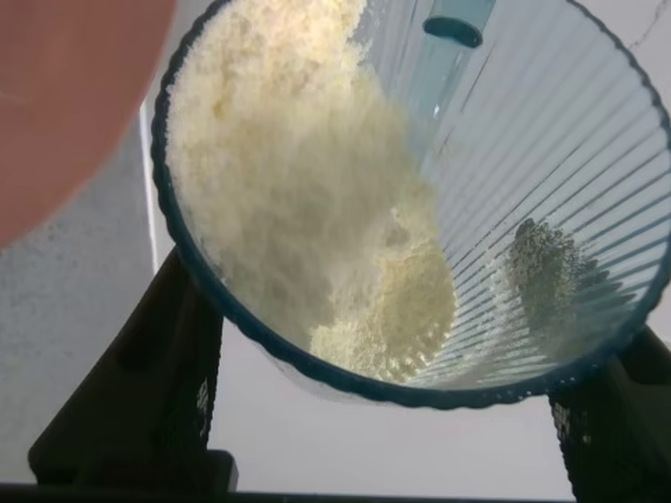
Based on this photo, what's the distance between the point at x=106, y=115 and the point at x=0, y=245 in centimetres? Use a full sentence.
The vector from the point at x=106, y=115 to the point at x=0, y=245 has a length of 5.2 cm.
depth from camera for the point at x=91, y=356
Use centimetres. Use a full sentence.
The point at x=91, y=356 is at a depth of 36.5 cm.
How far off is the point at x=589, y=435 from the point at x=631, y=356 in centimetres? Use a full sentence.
Going straight from the point at x=631, y=356 to the point at x=589, y=435 covers 1.6 cm.
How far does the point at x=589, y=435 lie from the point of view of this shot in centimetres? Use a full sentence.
Relative to the camera, the point at x=589, y=435 sits at a depth of 8.2 cm.
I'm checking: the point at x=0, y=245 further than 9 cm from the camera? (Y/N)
Y
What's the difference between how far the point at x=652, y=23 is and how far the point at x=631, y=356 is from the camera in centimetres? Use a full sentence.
The extra depth of the point at x=652, y=23 over the point at x=631, y=356 is 11.4 cm.
